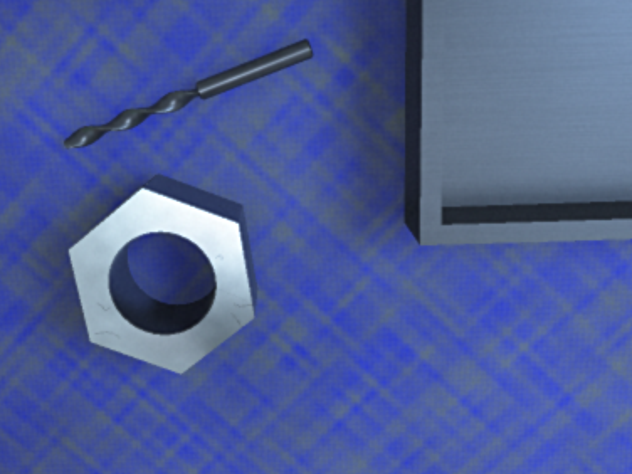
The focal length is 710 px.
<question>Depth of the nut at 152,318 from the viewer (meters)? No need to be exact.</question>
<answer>approximately 0.17 m</answer>
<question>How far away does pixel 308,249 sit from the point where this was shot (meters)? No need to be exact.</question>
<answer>approximately 0.18 m</answer>
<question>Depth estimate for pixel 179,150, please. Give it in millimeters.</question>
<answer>approximately 171 mm</answer>
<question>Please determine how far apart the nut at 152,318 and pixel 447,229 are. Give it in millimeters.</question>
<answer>approximately 72 mm</answer>
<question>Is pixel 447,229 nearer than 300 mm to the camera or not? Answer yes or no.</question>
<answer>yes</answer>
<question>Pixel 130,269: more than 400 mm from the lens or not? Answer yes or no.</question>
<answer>no</answer>
